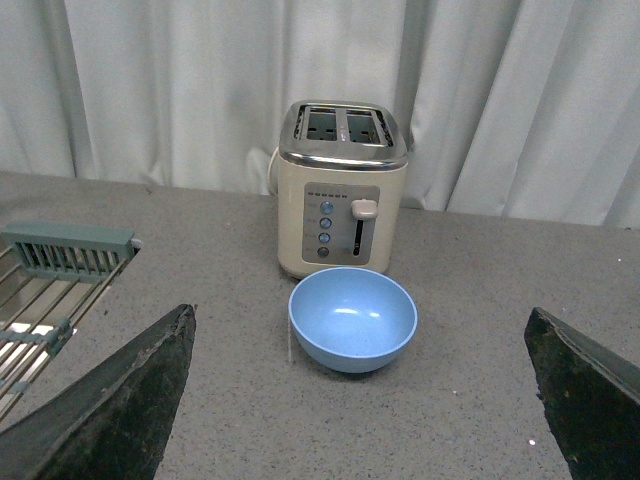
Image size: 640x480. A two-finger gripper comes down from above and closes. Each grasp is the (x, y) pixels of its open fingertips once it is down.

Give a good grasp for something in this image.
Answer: [[279, 317], [347, 328]]

